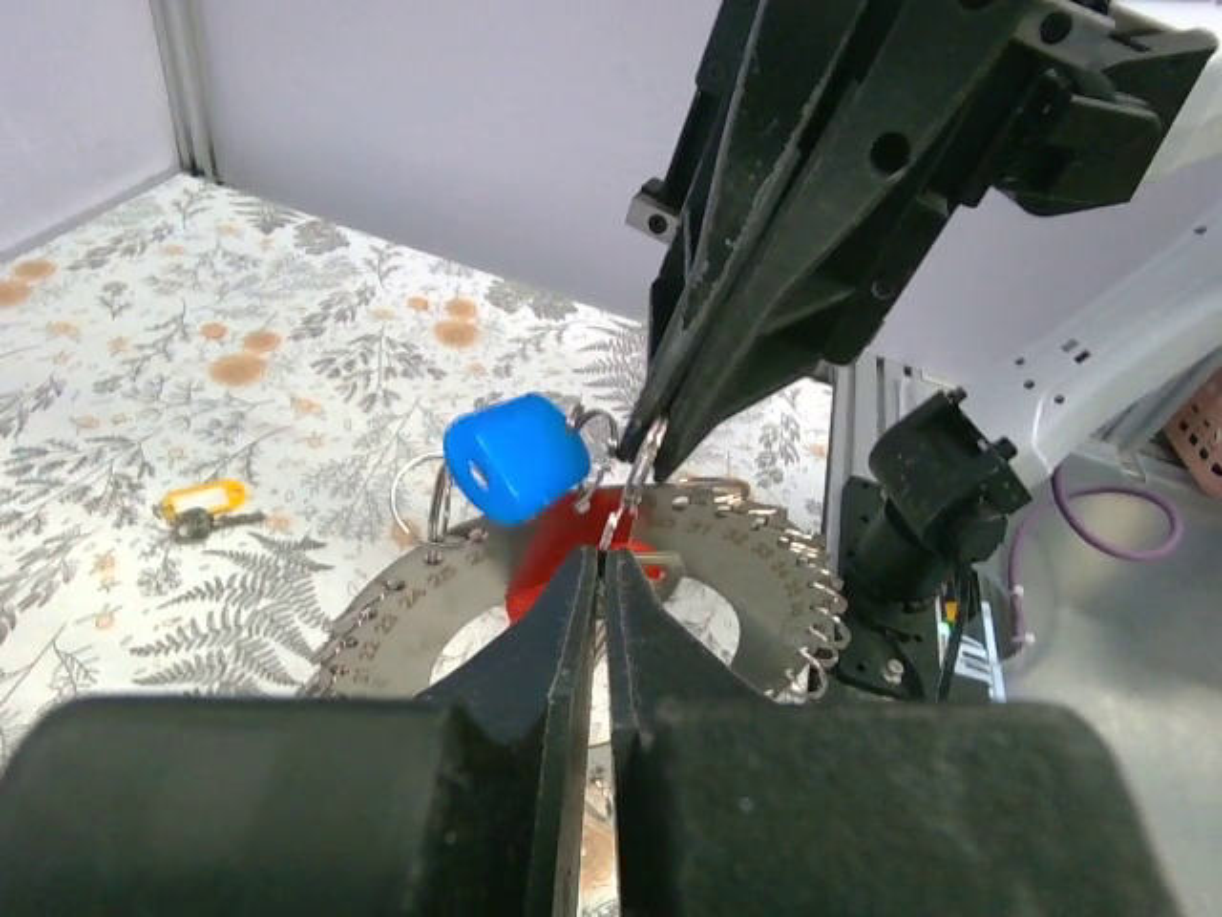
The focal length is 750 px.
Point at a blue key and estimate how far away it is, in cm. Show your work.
Pixel: (516, 457)
Opposite edges: (482, 409), (550, 505)
Size in the image = √((550 − 482)² + (505 − 409)²) = 118 px
Physical size ≈ 2.2 cm
Distance = focal length × physical size / size in the image = 750 × 2.2 / 118 = 14.0 cm
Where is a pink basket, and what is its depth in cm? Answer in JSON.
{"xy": [1194, 430], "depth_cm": 72.5}
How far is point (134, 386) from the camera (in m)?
0.539
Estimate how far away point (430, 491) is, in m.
0.526
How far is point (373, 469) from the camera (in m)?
0.530
